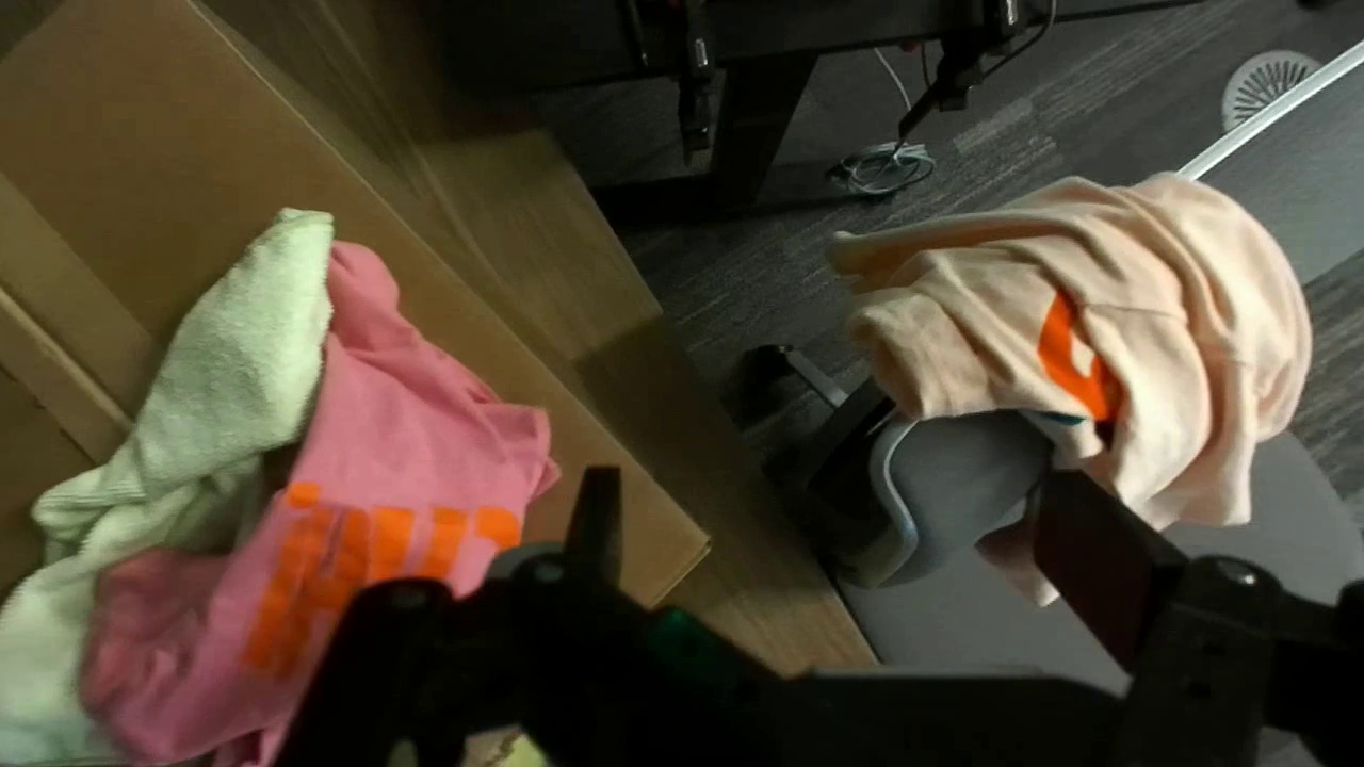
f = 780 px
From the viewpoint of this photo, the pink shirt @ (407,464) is 359 millimetres away.
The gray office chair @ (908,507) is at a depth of 357 millimetres.
